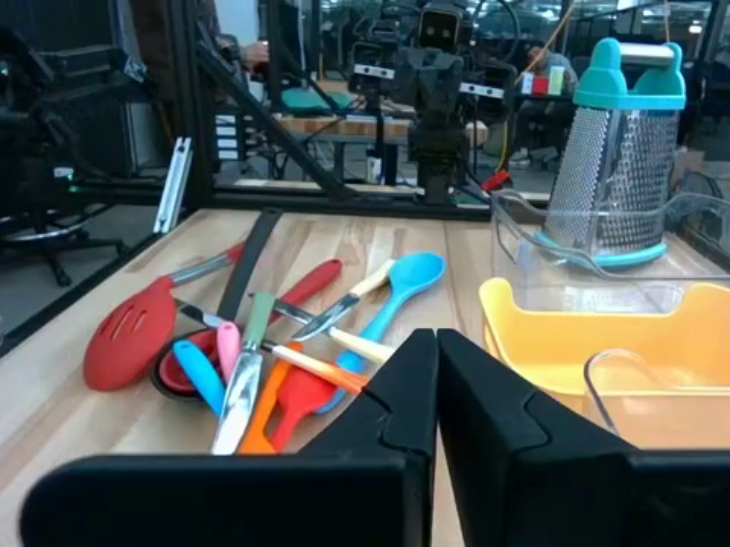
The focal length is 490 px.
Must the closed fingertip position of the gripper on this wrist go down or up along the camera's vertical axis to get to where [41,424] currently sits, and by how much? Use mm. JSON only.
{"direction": "down", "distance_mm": 84}

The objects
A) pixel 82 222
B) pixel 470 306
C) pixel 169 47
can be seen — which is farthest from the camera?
pixel 82 222

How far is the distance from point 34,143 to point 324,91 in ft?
5.247

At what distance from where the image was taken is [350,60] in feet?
1.829

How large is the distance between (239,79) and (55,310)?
0.422 metres

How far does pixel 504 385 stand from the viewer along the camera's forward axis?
0.076 m

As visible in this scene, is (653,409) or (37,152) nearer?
(653,409)

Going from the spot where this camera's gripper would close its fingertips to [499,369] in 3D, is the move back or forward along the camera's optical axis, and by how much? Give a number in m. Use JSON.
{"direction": "back", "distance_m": 0.026}

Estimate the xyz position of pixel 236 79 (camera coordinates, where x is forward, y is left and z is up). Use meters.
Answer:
(0.737, 0.187, 0.284)

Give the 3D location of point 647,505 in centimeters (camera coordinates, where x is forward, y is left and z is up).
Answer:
(3.5, -2.1, -1.7)

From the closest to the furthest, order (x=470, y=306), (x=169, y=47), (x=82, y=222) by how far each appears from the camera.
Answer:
(x=470, y=306) < (x=169, y=47) < (x=82, y=222)

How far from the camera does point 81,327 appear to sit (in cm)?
46.8

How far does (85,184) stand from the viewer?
2.828 ft

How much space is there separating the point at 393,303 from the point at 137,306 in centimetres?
21.8

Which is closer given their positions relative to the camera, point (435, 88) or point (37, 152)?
point (435, 88)

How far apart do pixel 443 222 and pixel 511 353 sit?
0.398m

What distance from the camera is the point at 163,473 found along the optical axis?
0.035 metres

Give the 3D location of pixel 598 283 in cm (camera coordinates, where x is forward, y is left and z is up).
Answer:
(53.2, -26.0, -1.1)

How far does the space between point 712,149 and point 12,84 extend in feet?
15.439

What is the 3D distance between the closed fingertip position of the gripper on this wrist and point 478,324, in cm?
36.4

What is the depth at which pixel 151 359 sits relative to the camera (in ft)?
1.301

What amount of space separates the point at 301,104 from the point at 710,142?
3.622 meters

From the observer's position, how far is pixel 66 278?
8.725 ft

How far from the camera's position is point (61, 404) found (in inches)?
14.44

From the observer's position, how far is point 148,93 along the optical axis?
3.078ft

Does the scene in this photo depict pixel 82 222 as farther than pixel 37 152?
Yes

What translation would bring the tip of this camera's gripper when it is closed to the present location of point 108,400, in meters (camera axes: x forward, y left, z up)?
(0.264, 0.204, -0.074)
